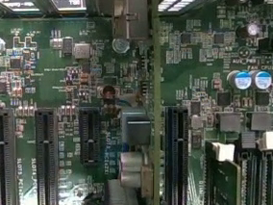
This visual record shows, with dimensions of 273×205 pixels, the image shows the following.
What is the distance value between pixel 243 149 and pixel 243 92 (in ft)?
0.098

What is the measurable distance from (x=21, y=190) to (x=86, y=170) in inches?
1.28

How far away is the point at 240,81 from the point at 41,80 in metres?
0.092

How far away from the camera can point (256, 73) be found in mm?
180

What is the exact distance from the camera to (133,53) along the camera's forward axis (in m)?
0.180

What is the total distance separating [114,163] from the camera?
7.23 inches

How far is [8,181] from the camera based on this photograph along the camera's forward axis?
177 millimetres

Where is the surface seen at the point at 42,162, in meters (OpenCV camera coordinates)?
(-0.045, 0.028, 0.177)

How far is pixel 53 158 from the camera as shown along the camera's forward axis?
0.582 feet

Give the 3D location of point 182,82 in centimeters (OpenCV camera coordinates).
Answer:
(2.1, -1.0, 18.4)

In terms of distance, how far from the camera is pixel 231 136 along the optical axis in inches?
7.42

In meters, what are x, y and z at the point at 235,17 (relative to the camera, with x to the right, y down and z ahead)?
(0.047, -0.040, 0.184)

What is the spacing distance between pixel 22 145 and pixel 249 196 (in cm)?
11.2

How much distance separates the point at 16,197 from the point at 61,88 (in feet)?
0.187

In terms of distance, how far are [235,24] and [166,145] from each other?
0.066 metres

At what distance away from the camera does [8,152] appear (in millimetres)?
175

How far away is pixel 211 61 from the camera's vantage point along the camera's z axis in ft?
0.604

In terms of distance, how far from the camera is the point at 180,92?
184 millimetres
